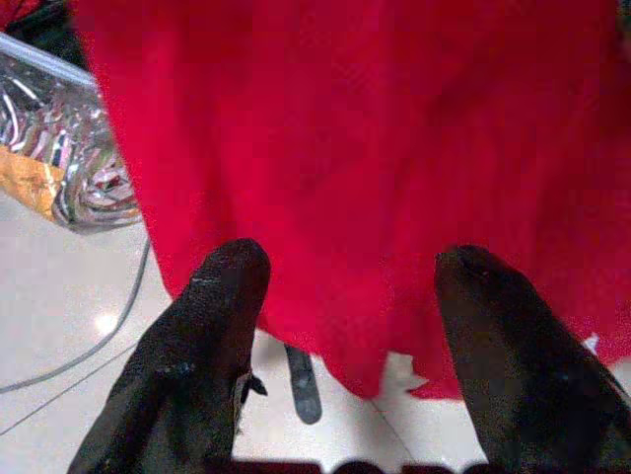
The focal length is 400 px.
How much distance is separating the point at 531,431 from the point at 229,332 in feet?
0.165

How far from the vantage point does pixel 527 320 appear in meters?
0.068

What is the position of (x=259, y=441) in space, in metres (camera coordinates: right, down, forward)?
(-0.092, 0.336, 0.655)

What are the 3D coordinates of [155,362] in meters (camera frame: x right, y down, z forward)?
(-0.024, 0.019, 0.059)

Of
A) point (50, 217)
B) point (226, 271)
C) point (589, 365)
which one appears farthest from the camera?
point (50, 217)

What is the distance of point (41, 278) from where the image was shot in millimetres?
824

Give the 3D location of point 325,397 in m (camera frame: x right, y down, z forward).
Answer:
(0.016, 0.272, 0.679)

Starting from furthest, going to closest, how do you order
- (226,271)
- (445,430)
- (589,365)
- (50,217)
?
(50,217), (445,430), (226,271), (589,365)

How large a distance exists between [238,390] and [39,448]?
0.830 m

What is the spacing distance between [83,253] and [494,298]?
0.928m

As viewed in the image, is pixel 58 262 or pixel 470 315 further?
pixel 58 262

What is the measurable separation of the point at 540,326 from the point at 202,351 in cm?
5.5

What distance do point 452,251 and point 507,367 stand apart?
0.121 feet

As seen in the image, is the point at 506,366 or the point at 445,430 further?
the point at 445,430

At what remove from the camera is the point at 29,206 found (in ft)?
2.704

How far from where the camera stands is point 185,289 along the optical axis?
76mm

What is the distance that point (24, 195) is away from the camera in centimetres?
80.9

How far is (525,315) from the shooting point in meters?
0.069

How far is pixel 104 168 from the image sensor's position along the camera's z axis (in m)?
0.771

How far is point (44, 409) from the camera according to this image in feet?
2.329

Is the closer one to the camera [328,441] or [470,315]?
[470,315]

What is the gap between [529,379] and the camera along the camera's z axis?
6.1cm

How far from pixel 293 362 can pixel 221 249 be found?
2.057 ft
